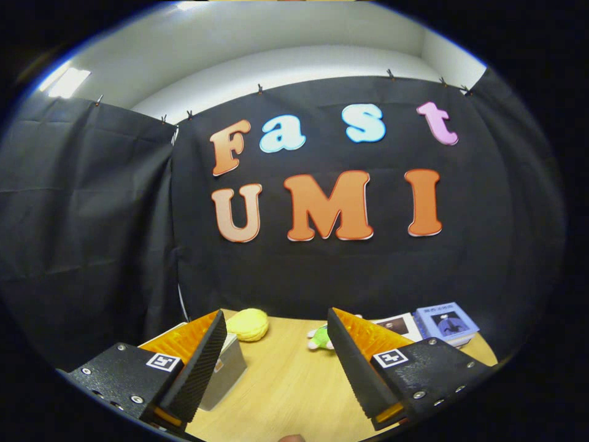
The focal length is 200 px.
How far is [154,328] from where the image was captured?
0.724 metres

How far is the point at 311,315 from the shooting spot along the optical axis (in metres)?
0.839

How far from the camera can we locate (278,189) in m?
0.876

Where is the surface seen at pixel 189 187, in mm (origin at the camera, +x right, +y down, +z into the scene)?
(-604, -230, 1041)

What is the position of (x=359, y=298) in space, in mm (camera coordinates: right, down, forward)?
(289, 374, 777)

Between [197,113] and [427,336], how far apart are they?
5.701 ft

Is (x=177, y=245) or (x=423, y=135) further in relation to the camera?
(x=177, y=245)

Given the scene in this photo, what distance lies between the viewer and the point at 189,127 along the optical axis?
1.044 metres

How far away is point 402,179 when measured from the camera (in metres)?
0.712

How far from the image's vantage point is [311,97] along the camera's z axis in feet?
2.636

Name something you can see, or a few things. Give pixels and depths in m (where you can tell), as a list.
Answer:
- light wooden worktop (283,387)
- black cloth wall (81,215)
- blue cover (448,323)
- round yellow soft toy (248,325): 0.581 m
- grey box (226,372): 0.319 m
- bright lamp (65,81)

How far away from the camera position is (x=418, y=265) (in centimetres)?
70.1

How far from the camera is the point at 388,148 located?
72.0cm

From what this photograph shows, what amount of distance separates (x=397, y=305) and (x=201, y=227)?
3.556 ft

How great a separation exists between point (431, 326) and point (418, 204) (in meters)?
0.520

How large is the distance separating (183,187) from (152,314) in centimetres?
85.6

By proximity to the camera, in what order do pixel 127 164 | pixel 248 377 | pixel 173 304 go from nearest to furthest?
pixel 248 377
pixel 127 164
pixel 173 304

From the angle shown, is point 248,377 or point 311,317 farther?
point 311,317
